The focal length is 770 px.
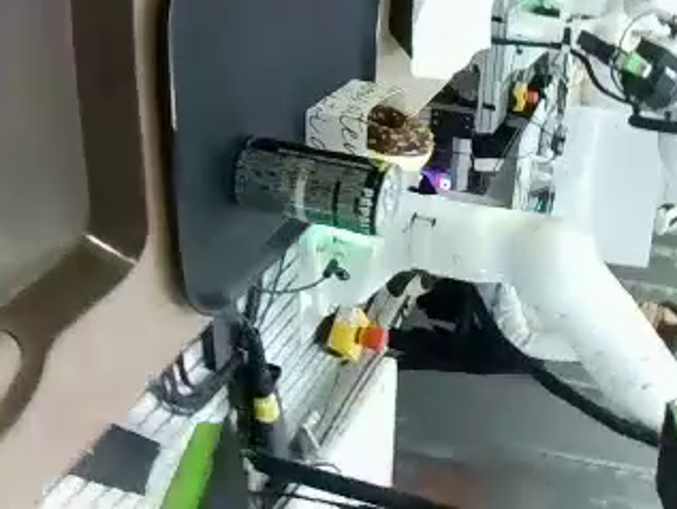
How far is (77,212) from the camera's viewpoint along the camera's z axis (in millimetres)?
389

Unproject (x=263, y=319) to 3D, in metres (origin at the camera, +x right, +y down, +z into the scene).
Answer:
(-0.098, 0.085, 1.000)

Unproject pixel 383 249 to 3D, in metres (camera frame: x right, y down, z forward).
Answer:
(0.059, -0.007, 1.035)

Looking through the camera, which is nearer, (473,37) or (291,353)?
(473,37)

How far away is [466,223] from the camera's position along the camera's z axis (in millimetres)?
993

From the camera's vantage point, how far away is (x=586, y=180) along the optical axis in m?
2.19

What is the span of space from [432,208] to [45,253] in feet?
2.29

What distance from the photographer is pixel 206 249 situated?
0.53m

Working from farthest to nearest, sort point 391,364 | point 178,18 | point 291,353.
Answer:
1. point 391,364
2. point 291,353
3. point 178,18

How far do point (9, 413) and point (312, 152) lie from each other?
282mm

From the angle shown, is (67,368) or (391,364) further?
(391,364)

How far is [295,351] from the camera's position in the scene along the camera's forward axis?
114.9 centimetres

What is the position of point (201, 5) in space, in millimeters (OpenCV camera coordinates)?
(-87, -151, 454)

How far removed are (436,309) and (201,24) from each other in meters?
2.22

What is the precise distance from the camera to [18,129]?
0.33 meters

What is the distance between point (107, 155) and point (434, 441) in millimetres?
2873

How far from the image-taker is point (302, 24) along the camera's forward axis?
59.4cm

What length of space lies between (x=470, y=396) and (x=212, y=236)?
2.63 metres

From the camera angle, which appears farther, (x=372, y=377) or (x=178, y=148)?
(x=372, y=377)

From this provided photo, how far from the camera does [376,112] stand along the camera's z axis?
653 millimetres

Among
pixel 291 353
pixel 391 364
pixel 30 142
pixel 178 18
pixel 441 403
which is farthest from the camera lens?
pixel 441 403

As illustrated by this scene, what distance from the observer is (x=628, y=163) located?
2150 millimetres

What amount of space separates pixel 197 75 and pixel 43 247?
0.16m
